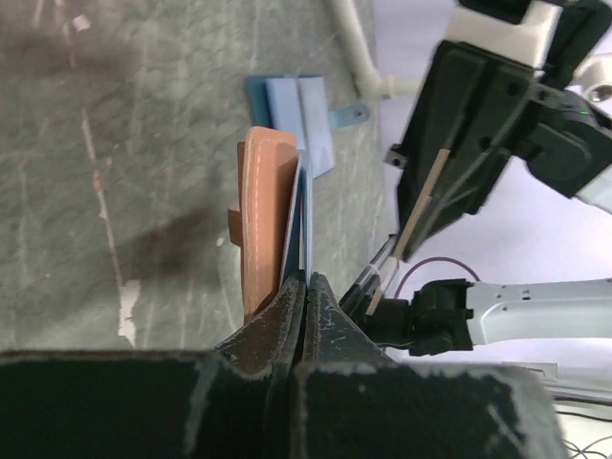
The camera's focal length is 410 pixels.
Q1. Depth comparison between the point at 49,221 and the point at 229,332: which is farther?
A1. The point at 229,332 is more distant.

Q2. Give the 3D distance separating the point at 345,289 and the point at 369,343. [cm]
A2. Just about 45.0 cm.

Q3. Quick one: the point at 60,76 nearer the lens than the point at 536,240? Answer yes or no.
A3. yes

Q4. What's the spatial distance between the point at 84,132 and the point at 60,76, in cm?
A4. roughly 2.4 cm

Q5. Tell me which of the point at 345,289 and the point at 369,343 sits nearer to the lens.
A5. The point at 369,343 is closer.

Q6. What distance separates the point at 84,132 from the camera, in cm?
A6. Somewhere near 18.8 cm.

